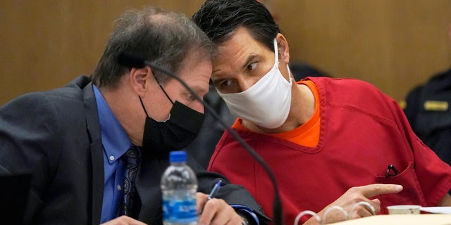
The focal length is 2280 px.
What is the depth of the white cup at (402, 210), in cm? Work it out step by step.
Edge pixels: (387, 210), (420, 209)
Real size ~ 6.6 cm
Size in pixels = sqrt((420 - 387)**2 + (210 - 209)**2) = 33 px
Depth = focal length * real size / size in pixels = 2280 * 6.6 / 33 = 456.0 cm
